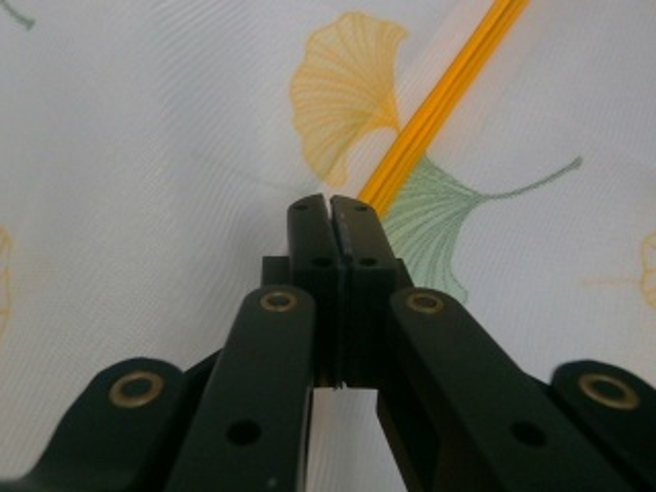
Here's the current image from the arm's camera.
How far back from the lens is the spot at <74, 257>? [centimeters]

approx. 10.2cm

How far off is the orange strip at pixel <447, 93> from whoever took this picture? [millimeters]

approx. 141mm

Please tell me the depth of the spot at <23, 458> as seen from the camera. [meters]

approx. 0.088m

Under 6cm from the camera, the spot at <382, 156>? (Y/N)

N

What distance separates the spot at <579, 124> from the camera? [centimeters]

approx. 15.0cm

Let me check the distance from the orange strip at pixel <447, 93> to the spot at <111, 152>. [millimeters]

approx. 100mm

